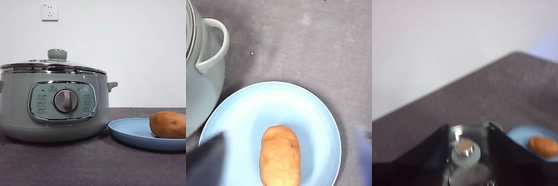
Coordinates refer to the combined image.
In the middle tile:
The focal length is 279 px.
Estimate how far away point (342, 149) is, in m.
0.41
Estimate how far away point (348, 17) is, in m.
0.50
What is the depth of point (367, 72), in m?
0.45
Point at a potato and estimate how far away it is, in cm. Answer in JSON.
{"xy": [281, 160], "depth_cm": 34.5}
